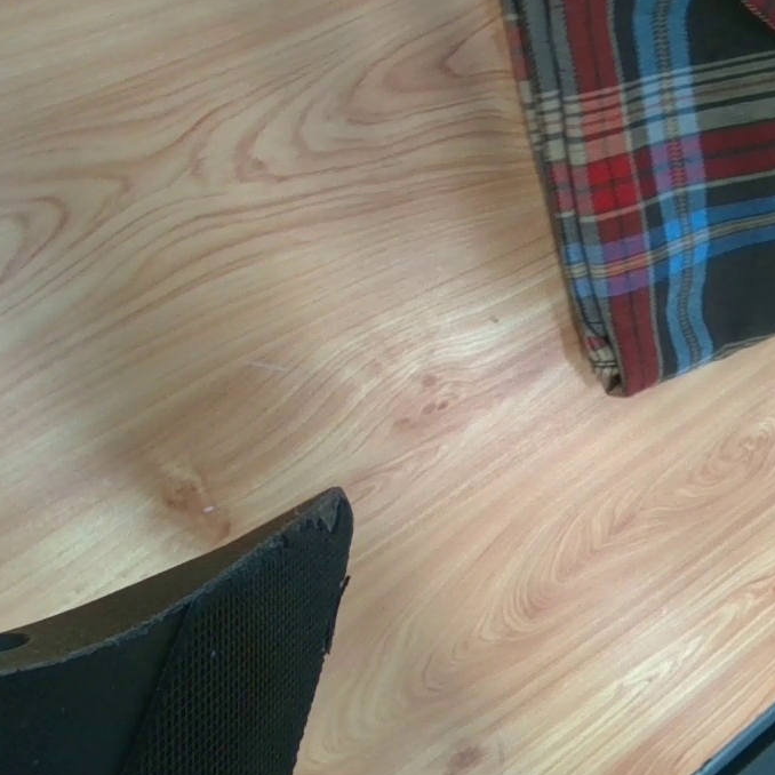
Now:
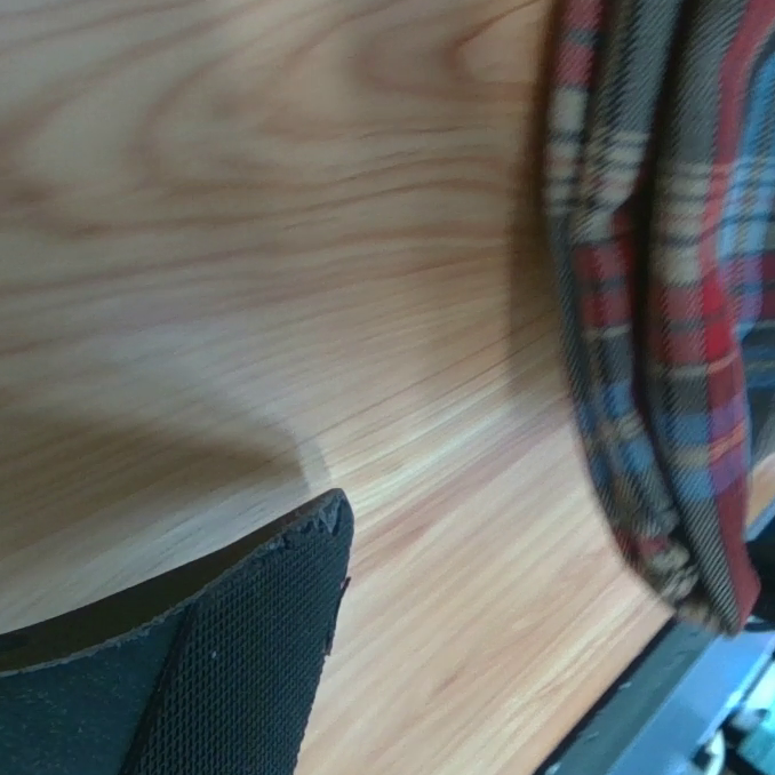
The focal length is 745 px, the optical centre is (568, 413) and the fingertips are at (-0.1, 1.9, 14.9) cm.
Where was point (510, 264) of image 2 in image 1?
[539, 179]
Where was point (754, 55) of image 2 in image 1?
[611, 14]
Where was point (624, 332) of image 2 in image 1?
[573, 213]
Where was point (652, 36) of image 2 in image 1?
[535, 18]
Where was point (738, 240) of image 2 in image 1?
[670, 130]
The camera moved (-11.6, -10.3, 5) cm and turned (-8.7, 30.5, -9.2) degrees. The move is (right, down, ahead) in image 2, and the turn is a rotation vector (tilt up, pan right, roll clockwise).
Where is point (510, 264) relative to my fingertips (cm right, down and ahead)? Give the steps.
In image 1: (539, 179)
Lens distortion: small
Without the rotation = (539, 179) rotated by (8.7, -30.5, 9.2) degrees = (135, -50)
Parallax in x = 135 - 510 = -375 px
Pixels from centre = 135 - 568 = -433 px
Depth = (focal length · move right - pixels from centre · move ahead) / parallax = (745 · (-11.6) - (-433) · 5) / (-375) = (-8642 - (-2165)) / (-375) = -6477 / (-375) = 17.3 cm
Right of the camera = (x - centre x) · depth / focal length = (510 - 568) · 17.3 / 745 = -1.3 cm
Down from the camera = (y - centre y) · depth / focal length = (264 - 413) · 17.3 / 745 = -3.5 cm
From the fingertips = (right, down, depth) - fingertips = (-1.3, -3.5, 17.3) - (-0.1, 1.9, 14.9) = (-1.2, -5.4, 2.4) cm
Between the fingers? no
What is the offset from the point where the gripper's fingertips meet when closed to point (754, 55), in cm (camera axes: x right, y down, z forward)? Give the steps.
In image 1: (611, 14)
Lens distortion: small
Without the rotation = (611, 14) rotated by (8.7, -30.5, 9.2) degrees = (261, -220)
Parallax in x = 261 - 754 = -493 px
Pixels from centre = 261 - 568 = -307 px
Depth = (focal length · move right - pixels from centre · move ahead) / parallax = (745 · (-11.6) - (-307) · 5) / (-493) = (-8642 - (-1535)) / (-493) = -7107 / (-493) = 14.4 cm
Right of the camera = (x - centre x) · depth / focal length = (754 - 568) · 14.4 / 745 = 3.6 cm
Down from the camera = (y - centre y) · depth / focal length = (55 - 413) · 14.4 / 745 = -6.9 cm
From the fingertips = (right, down, depth) - fingertips = (3.6, -6.9, 14.4) - (-0.1, 1.9, 14.9) = (3.7, -8.8, -0.5) cm
Between the fingers? no
